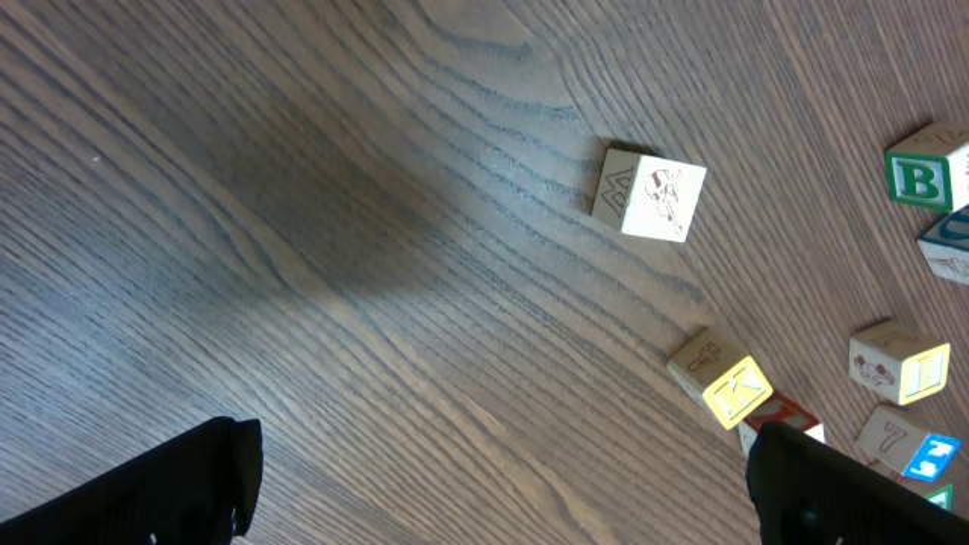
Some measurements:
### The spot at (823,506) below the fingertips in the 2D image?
yes

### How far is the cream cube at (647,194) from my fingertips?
5.1 inches

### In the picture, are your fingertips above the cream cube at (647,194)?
no

